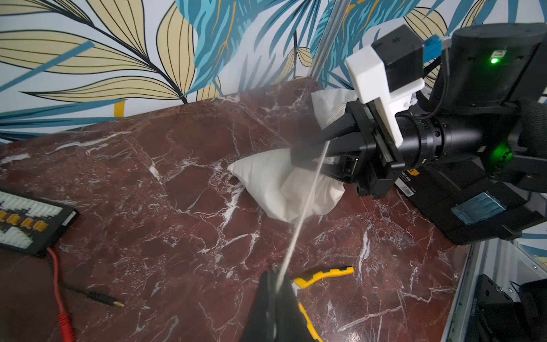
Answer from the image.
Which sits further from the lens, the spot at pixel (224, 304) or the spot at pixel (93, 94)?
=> The spot at pixel (93, 94) is further away.
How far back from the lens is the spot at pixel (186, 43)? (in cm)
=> About 42.2 centimeters from the camera.
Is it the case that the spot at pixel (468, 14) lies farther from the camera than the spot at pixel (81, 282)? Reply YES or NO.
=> YES
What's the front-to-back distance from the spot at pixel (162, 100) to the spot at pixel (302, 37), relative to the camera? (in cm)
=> The spot at pixel (302, 37) is farther by 17.4 centimeters.
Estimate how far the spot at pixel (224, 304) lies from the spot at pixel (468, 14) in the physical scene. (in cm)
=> Just about 78.6 centimeters.
